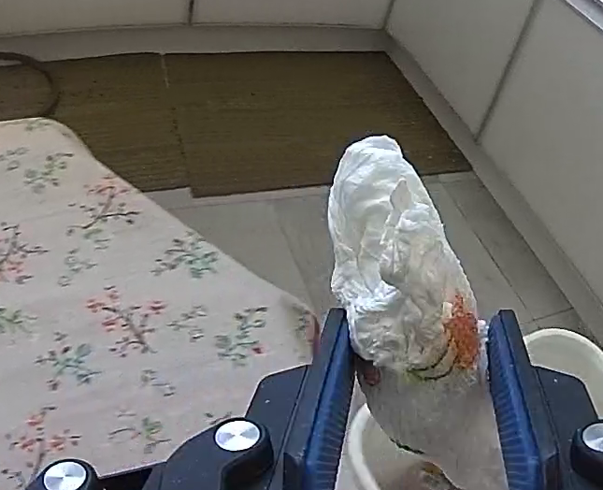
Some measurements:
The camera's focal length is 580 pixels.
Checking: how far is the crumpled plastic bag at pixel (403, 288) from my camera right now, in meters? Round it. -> 0.11
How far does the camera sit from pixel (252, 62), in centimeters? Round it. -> 108
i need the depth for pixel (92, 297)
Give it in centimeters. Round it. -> 38
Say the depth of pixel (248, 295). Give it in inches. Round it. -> 16
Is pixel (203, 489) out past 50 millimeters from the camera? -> yes
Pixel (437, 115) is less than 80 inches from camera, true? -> yes
